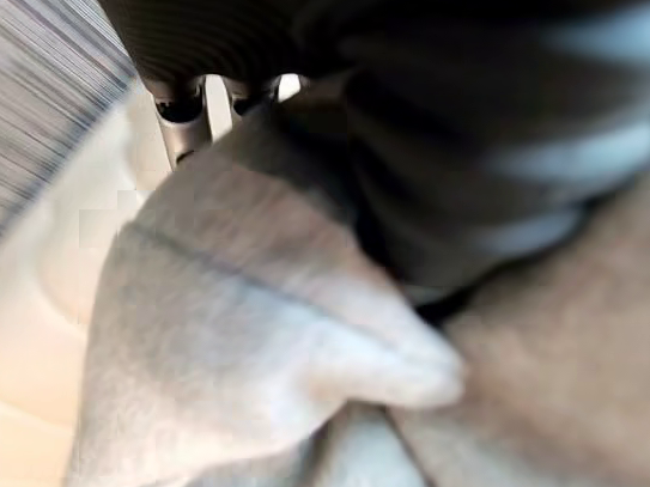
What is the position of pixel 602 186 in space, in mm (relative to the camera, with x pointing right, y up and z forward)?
(40, 8, 56)

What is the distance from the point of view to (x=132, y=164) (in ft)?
1.239

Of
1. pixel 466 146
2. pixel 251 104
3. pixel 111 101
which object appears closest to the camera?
pixel 466 146

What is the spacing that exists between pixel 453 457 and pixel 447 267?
0.110 ft

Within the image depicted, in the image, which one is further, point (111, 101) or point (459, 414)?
point (111, 101)

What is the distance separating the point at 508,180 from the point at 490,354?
30 mm

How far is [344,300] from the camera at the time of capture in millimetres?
65

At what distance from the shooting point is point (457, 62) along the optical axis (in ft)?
0.158

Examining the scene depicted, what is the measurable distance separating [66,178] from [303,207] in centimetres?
42.6

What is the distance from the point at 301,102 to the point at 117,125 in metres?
0.373

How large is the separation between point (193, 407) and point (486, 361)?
0.051 meters

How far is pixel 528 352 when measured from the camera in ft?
0.202

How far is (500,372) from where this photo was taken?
0.063 meters

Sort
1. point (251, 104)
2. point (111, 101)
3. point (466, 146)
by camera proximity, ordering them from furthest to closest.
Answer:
1. point (111, 101)
2. point (251, 104)
3. point (466, 146)

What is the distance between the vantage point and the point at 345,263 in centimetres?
6.5

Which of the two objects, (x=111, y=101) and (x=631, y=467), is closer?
(x=631, y=467)

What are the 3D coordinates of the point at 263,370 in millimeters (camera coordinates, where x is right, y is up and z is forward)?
(-10, -22, 63)

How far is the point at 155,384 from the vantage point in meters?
0.065

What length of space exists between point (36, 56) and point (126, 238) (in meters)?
0.371

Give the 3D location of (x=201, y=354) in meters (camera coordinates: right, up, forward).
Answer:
(-0.021, -0.019, 0.064)

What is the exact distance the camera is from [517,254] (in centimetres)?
6.2

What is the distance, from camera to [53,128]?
0.366 metres
